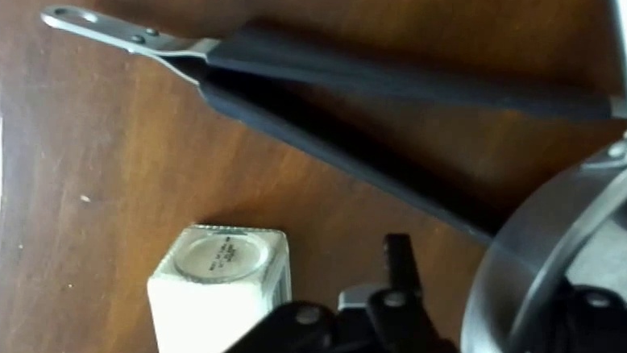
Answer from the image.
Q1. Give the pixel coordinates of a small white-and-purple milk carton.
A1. No small white-and-purple milk carton in view, so I can't say.

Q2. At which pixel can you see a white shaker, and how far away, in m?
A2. (220, 309), 0.200 meters

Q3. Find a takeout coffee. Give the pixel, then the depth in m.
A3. I can't see the takeout coffee here.

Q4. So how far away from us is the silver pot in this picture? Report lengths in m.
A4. 0.150 meters.

